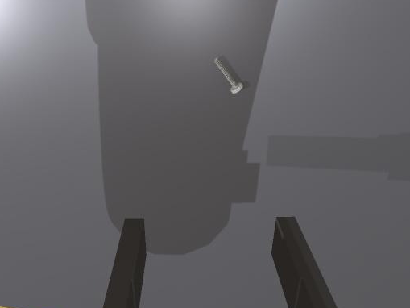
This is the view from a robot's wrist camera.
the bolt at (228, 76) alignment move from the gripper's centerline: Right: 0.6 in and up: 1.9 in.
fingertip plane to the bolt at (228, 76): 2.9 in.
